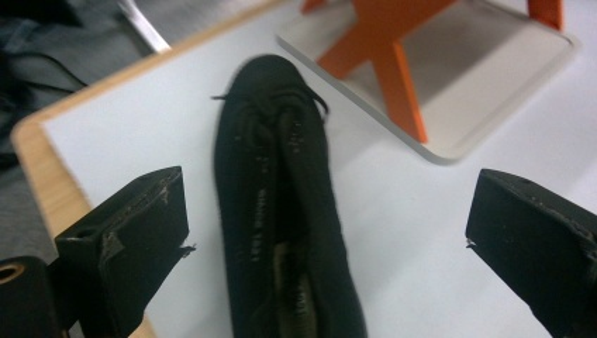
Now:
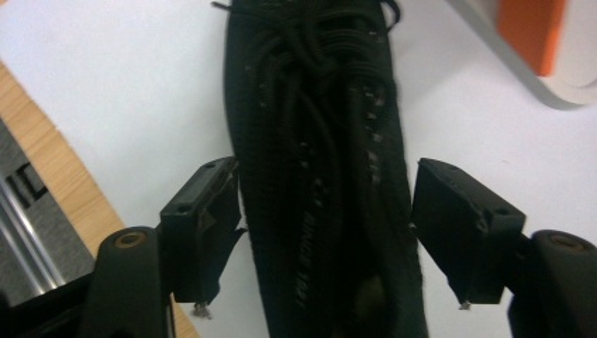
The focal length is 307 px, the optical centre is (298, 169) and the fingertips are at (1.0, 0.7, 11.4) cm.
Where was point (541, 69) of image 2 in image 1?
[420, 138]
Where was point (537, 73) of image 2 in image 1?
[419, 141]
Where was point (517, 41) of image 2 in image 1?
[402, 123]
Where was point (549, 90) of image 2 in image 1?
[431, 152]
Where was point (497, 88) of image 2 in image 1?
[398, 154]
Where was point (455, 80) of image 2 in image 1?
[370, 151]
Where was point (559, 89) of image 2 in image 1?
[437, 151]
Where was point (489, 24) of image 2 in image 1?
[385, 117]
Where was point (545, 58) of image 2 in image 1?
[419, 130]
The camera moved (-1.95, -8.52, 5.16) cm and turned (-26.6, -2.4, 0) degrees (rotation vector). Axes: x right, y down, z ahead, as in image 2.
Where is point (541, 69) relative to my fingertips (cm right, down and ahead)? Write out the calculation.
In image 1: (420, 138)
Lens distortion: small
Corrected for the turn = (420, 138) rotated by (26.6, 2.4, 0) degrees = (459, -28)
Disparity in y = -28 − 69 = -97 px
Pixels from centre = -28 − 169 = -197 px
Depth = (focal length × move down − pixels from centre × move ahead) ÷ disparity = (307 × (-8.52) − (-197) × 5.16) ÷ (-97) = (-2615.64 − (-1016.52)) ÷ (-97) = -1599.12 ÷ (-97) = 16.5 cm
Right of the camera = (x − centre x) × depth ÷ focal length = (541 − 298) × 16.5 ÷ 307 = 13.1 cm
Down from the camera = (y − centre y) × depth ÷ focal length = (69 − 169) × 16.5 ÷ 307 = -5.4 cm
From the fingertips = (right, down, depth) − fingertips = (13.1, -5.4, 16.5) − (1.0, 0.7, 11.4) = (12.1, -6.1, 5.1) cm
Between the fingers? no
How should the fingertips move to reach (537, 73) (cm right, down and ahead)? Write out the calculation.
In image 1: (419, 141)
Lens distortion: small
Corrected for the turn = (419, 141) rotated by (26.6, 2.4, 0) degrees = (457, -24)
Disparity in y = -24 − 73 = -97 px
Pixels from centre = -24 − 169 = -193 px
Depth = (focal length × move down − pixels from centre × move ahead) ÷ disparity = (307 × (-8.52) − (-193) × 5.16) ÷ (-97) = (-2615.64 − (-995.88)) ÷ (-97) = -1619.76 ÷ (-97) = 16.7 cm
Right of the camera = (x − centre x) × depth ÷ focal length = (537 − 298) × 16.7 ÷ 307 = 13.0 cm
Down from the camera = (y − centre y) × depth ÷ focal length = (73 − 169) × 16.7 ÷ 307 = -5.2 cm
From the fingertips = (right, down, depth) − fingertips = (13.0, -5.2, 16.7) − (1.0, 0.7, 11.4) = (12.0, -5.9, 5.3) cm
Between the fingers? no
